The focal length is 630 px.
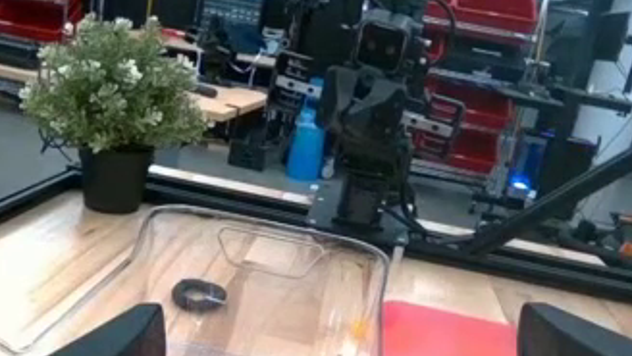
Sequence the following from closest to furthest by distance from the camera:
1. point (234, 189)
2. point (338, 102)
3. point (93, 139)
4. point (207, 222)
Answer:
point (338, 102) → point (93, 139) → point (207, 222) → point (234, 189)

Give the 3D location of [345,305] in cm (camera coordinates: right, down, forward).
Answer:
(2.8, 12.5, 60.2)

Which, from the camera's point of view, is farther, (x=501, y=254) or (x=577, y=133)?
(x=577, y=133)

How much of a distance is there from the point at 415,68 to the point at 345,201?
0.217m

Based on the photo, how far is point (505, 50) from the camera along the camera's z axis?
3.687 m

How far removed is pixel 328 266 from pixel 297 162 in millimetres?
3116

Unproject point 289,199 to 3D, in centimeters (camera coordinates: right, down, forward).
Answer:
(-3.7, 3.1, 86.2)

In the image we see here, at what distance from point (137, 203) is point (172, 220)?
0.166 ft

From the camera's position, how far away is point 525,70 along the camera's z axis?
3.592 metres

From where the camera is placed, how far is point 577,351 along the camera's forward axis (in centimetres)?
8.9

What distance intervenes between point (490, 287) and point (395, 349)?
0.279m

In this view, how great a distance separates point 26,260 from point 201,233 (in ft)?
0.666

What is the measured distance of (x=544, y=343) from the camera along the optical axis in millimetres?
98

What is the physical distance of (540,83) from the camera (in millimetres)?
3602

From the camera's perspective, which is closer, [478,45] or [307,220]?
[307,220]

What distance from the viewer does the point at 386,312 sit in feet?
1.608

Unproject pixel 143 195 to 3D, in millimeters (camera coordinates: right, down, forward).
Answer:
(-223, 23, 795)

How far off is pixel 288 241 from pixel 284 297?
155mm

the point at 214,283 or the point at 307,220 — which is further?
the point at 307,220

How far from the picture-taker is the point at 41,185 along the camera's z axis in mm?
712

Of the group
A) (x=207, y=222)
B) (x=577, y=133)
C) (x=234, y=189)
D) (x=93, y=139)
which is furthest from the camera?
(x=577, y=133)

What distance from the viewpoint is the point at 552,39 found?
3.785 m

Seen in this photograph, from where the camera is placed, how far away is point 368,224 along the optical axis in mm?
772
